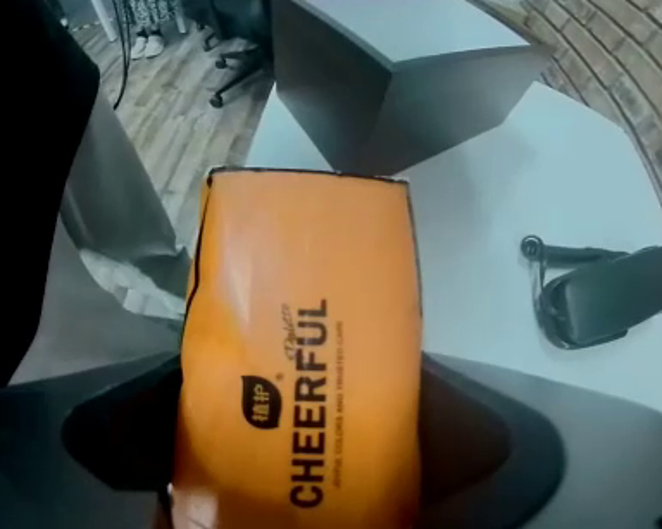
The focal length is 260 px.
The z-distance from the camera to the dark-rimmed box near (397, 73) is 0.096 meters.
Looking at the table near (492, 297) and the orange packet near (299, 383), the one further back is the table.
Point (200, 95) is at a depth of 1.134 meters.
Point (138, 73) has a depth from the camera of 1.161 meters.
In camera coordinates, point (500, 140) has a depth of 0.222 meters.
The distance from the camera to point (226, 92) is 1.153 meters.
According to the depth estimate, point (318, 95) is 0.150 meters from the camera.
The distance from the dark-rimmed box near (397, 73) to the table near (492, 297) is 0.155 meters.
